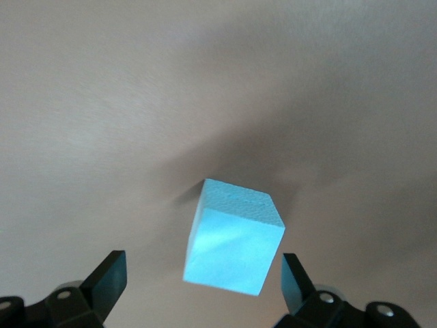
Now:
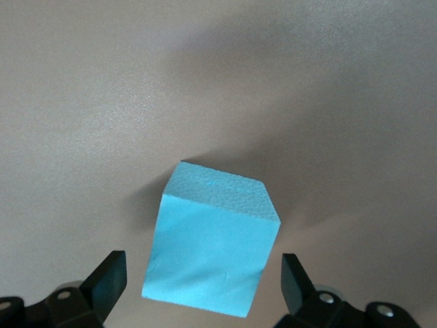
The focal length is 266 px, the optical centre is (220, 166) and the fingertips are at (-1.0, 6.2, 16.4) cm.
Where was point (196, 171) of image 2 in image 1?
[220, 186]
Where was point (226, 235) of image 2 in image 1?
[246, 236]
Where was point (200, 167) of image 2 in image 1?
[222, 183]
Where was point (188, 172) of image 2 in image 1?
[215, 188]
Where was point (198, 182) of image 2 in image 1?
[224, 197]
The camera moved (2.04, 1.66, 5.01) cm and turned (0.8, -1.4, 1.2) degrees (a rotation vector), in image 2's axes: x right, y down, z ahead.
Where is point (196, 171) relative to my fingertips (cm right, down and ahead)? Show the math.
In image 1: (220, 186)
Lens distortion: small
With the camera's turn undone = (220, 186) rotated by (-0.8, 1.4, -1.2) degrees = (227, 190)
Shift in x = 227 - 196 = 31 px
Pixels from centre = 227 - 220 = 7 px
Depth = (focal length · move right - pixels from centre · move ahead) / shift = (266 · 2.04 - 7 · 5.01) / 31 = (542.64 - 35.07) / 31 = 507.57 / 31 = 16.4 cm
Right of the camera = (x - centre x) · depth / focal length = (196 - 220) · 16.4 / 266 = -1.5 cm
Down from the camera = (y - centre y) · depth / focal length = (171 - 166) · 16.4 / 266 = 0.3 cm
From the fingertips = (right, down, depth) - fingertips = (-1.5, 0.3, 16.4) - (-1.0, 6.2, 16.4) = (-0.5, -5.9, 0.0) cm
Between the fingers? no
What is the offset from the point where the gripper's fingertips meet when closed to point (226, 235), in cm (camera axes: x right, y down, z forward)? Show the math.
In image 1: (246, 236)
Lens distortion: small
With the camera's turn undone = (246, 236) rotated by (-0.8, 1.4, -1.2) degrees = (254, 240)
Shift in x = 254 - 226 = 28 px
Pixels from centre = 254 - 220 = 34 px
Depth = (focal length · move right - pixels from centre · move ahead) / shift = (266 · 2.04 - 34 · 5.01) / 28 = (542.64 - 170.34) / 28 = 372.3 / 28 = 13.3 cm
Right of the camera = (x - centre x) · depth / focal length = (226 - 220) · 13.3 / 266 = 0.3 cm
Down from the camera = (y - centre y) · depth / focal length = (235 - 166) · 13.3 / 266 = 3.5 cm
From the fingertips = (right, down, depth) - fingertips = (0.3, 3.5, 13.3) - (-1.0, 6.2, 16.4) = (1.3, -2.7, -3.1) cm
Between the fingers? no
